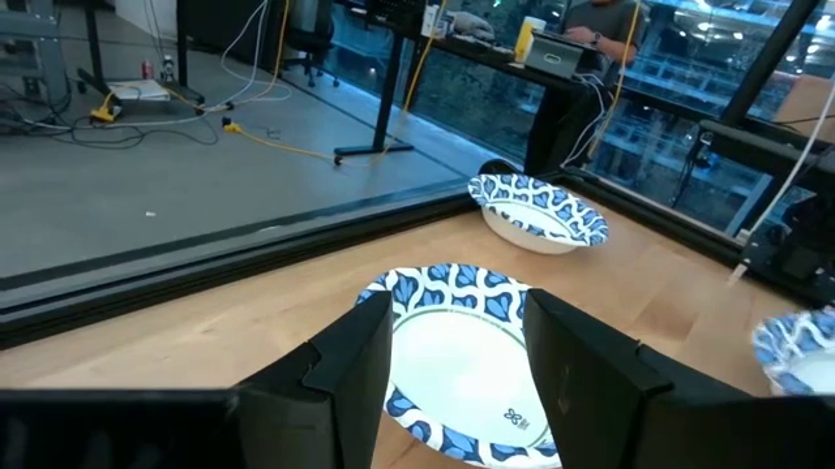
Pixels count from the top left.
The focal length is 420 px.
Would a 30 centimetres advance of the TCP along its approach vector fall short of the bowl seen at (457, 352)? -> No
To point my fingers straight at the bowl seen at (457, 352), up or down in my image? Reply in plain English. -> Aiming the end effector at the bowl seen at (457, 352) requires, in the camera image, a move down.
